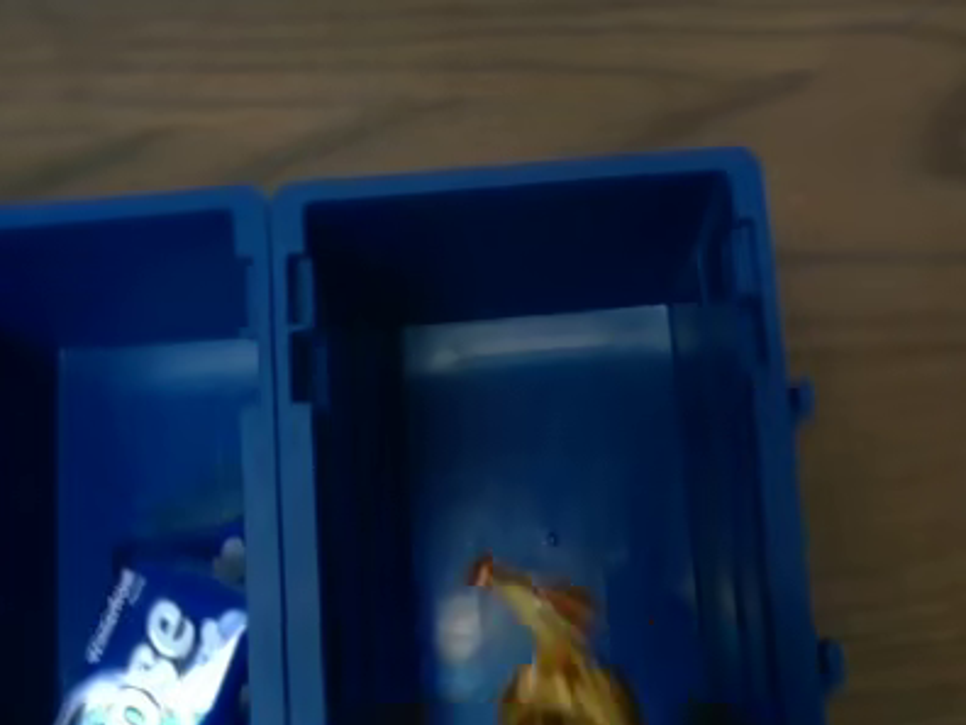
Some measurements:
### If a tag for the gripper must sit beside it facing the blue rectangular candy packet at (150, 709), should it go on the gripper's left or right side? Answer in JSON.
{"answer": "left"}

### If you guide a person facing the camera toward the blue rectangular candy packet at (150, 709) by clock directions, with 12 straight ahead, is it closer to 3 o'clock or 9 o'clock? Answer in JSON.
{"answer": "3 o'clock"}

